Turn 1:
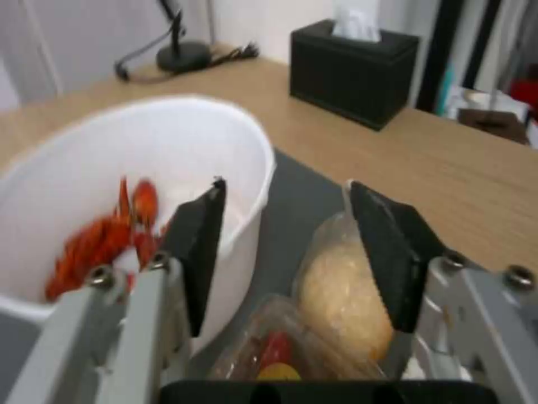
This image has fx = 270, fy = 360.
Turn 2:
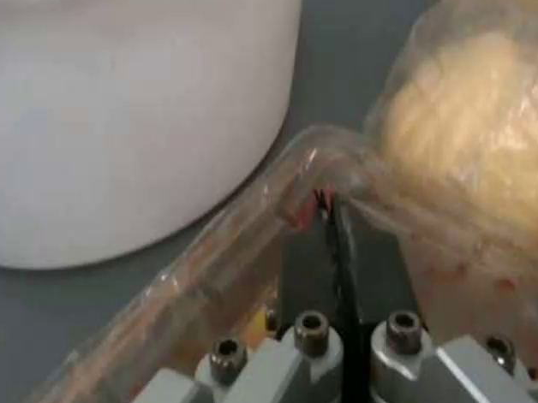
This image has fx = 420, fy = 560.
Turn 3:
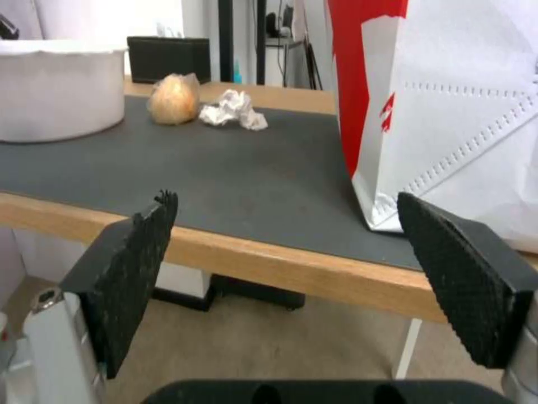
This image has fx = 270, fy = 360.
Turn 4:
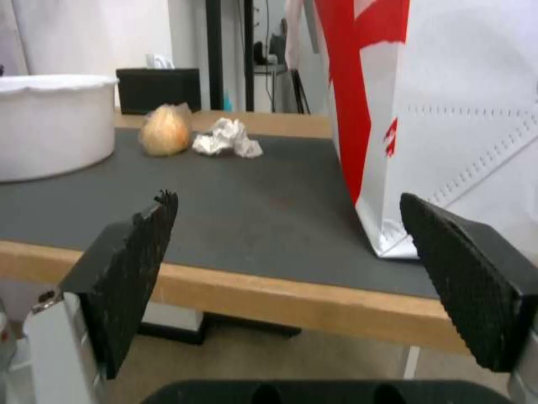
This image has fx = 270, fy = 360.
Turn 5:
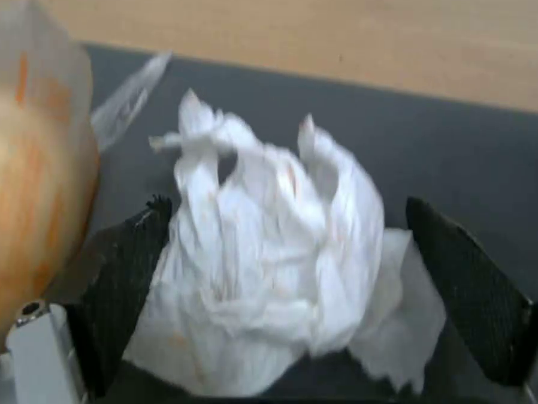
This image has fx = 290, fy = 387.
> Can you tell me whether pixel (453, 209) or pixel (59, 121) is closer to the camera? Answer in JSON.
{"estimate": "pixel (59, 121)"}
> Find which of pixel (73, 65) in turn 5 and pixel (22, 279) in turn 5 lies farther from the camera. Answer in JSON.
{"estimate": "pixel (73, 65) in turn 5"}
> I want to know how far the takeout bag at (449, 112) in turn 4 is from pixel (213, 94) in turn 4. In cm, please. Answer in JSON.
{"estimate_cm": 90.9}
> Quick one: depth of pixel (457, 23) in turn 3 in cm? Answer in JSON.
{"estimate_cm": 19.7}
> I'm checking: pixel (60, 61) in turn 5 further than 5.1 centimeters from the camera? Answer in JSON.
{"estimate": true}
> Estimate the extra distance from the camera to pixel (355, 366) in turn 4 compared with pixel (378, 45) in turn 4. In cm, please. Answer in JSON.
{"estimate_cm": 88.9}
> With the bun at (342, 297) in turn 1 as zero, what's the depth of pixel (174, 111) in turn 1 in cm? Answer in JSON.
{"estimate_cm": 12.0}
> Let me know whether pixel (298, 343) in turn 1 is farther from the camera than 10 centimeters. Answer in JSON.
{"estimate": true}
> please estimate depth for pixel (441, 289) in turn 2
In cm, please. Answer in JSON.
{"estimate_cm": 14.5}
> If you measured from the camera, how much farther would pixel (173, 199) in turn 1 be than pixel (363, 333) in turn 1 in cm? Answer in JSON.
{"estimate_cm": 14.5}
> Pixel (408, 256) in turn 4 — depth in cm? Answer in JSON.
{"estimate_cm": 24.5}
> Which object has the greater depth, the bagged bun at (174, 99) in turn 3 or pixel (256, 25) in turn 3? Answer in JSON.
{"estimate": "pixel (256, 25) in turn 3"}
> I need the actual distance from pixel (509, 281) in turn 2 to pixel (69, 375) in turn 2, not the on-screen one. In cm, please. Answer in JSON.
{"estimate_cm": 15.2}
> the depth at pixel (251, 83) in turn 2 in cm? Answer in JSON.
{"estimate_cm": 16.3}
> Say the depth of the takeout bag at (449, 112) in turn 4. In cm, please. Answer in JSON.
{"estimate_cm": 20.7}
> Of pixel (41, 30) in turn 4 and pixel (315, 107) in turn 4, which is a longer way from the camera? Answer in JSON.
{"estimate": "pixel (315, 107) in turn 4"}
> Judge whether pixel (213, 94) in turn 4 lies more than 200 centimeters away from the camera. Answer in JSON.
{"estimate": false}
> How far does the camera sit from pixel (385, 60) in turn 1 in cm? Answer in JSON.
{"estimate_cm": 41.7}
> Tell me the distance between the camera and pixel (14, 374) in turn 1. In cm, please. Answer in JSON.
{"estimate_cm": 22.5}
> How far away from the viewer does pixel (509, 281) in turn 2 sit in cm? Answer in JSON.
{"estimate_cm": 13.8}
